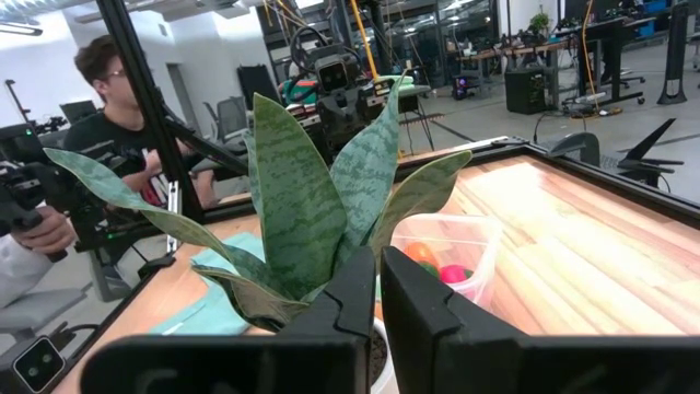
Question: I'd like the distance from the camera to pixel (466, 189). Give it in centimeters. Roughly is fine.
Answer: Depth: 66 centimeters.

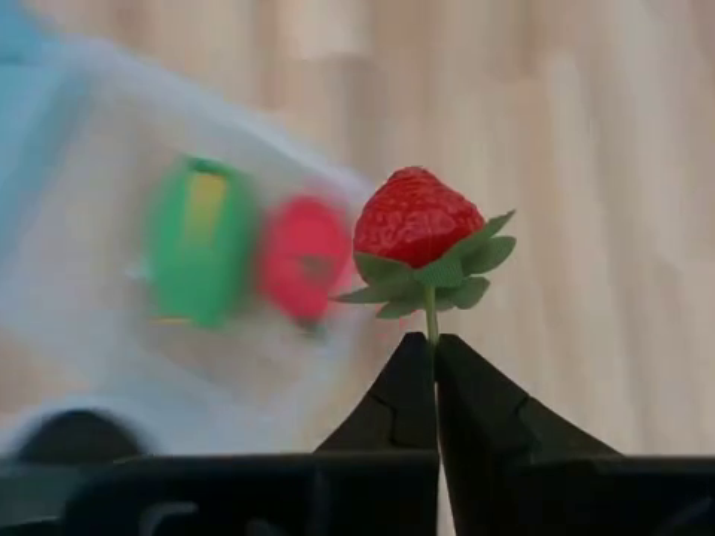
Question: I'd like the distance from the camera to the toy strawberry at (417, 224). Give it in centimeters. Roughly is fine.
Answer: Depth: 12 centimeters.

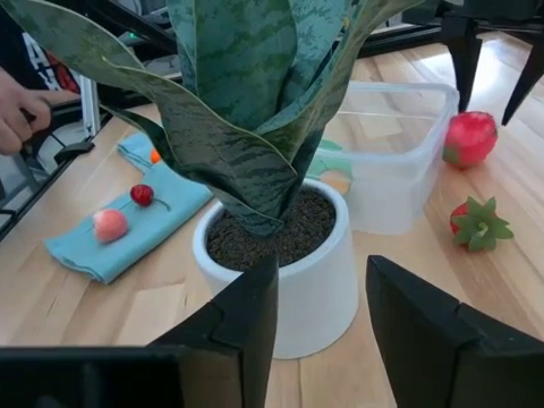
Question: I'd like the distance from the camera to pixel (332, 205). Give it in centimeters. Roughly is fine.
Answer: Depth: 23 centimeters.

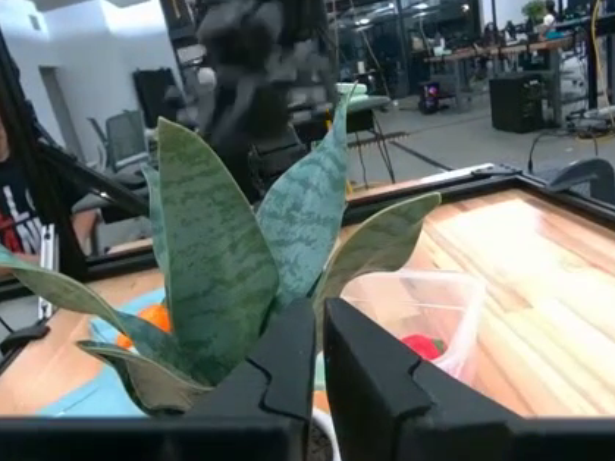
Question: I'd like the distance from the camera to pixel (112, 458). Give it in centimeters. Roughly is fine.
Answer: Depth: 3 centimeters.

